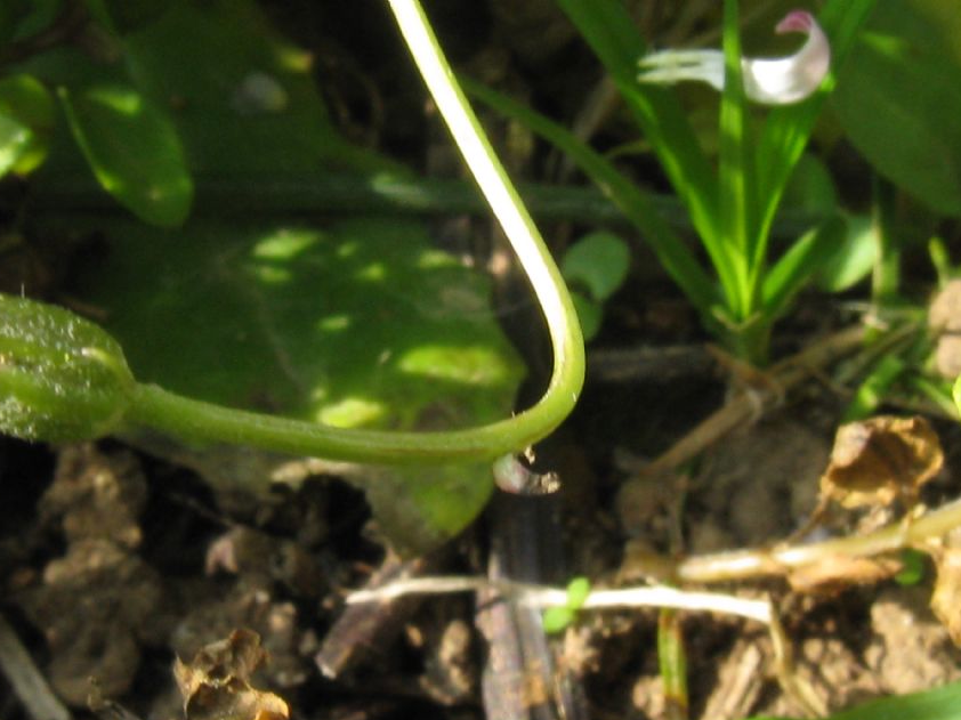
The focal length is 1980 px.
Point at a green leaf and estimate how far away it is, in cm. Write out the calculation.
Pixel: (317, 345)
Opposite edges: (99, 260), (503, 415)
Apparent size = √((503 − 99)² + (415 − 260)²) = 433 px
Real size ≈ 3.3 cm
Distance from the camera = focal length × real size / apparent size = 1980 × 3.3 / 433 = 15.1 cm
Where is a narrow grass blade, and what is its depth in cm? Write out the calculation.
Pixel: (618, 194)
Opposite edges: (466, 80), (716, 292)
Apparent size = √((716 − 466)² + (292 − 80)²) = 328 px
Real size ≈ 2.4 cm
Distance from the camera = focal length × real size / apparent size = 1980 × 2.4 / 328 = 14.5 cm
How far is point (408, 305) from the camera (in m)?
0.153
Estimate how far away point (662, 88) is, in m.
0.141
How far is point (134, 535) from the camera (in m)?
0.147
